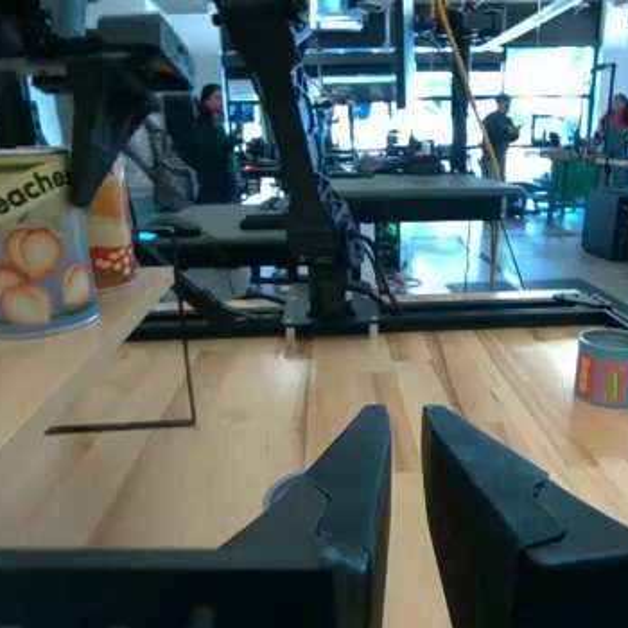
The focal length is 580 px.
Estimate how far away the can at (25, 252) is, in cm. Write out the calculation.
Physical size: about 9.8 cm
Edge pixels: (2, 151), (45, 334)
Apparent size = sqrt((45 - 2)^2 + (334 - 151)^2) = 188 px
Depth = focal length * physical size / apparent size = 580 * 9.8 / 188 = 30.2 cm
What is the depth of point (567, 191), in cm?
519.0
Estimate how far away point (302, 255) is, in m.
0.739
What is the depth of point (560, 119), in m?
4.855
